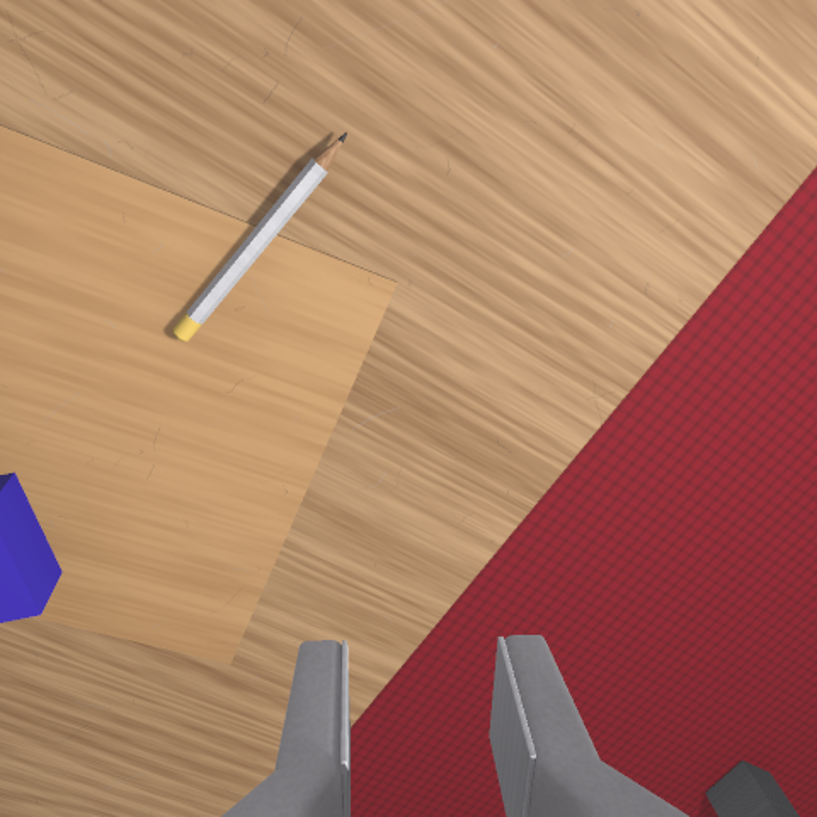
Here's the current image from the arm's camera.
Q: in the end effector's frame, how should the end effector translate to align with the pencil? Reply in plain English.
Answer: Translate 4.8cm to the left and 3.7cm up.
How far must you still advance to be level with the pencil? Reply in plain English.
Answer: Still 19.0cm.
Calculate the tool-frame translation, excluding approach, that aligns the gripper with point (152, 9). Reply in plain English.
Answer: The move is 8.1cm to the left and 11.7cm up.
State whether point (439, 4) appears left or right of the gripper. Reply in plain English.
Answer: Right.
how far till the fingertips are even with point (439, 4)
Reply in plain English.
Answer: Around 20.4cm to go.
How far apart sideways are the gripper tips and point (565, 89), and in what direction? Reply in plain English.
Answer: 7.2cm to the right, roughly.
